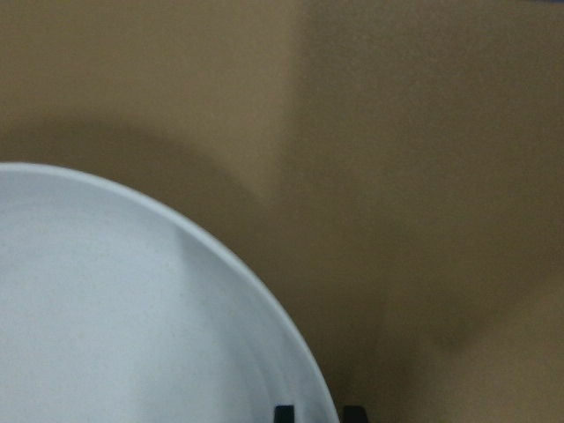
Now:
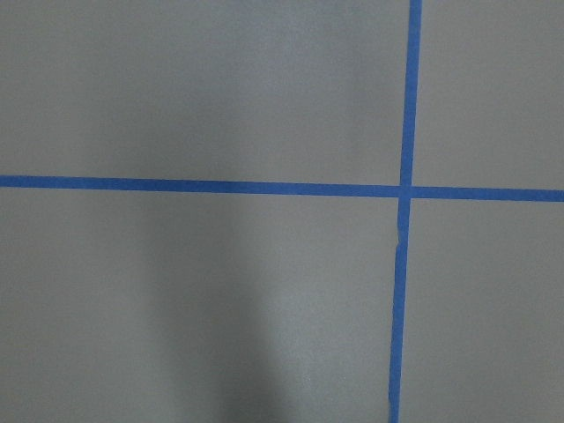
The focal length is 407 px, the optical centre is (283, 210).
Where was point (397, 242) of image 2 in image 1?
out of view
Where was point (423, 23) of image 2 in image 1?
out of view
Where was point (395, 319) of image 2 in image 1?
out of view
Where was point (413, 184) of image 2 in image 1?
out of view
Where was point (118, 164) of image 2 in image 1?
out of view
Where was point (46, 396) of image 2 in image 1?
out of view
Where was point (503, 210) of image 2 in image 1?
out of view
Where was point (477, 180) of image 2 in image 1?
out of view
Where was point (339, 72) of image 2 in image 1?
out of view
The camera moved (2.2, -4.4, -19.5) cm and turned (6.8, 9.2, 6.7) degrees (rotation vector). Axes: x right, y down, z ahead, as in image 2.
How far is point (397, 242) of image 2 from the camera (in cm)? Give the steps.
In image 1: out of view, so can't triangulate
Estimated depth ≈ 34.4 cm
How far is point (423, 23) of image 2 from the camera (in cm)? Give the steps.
In image 1: out of view, so can't triangulate
Estimated depth ≈ 33.1 cm
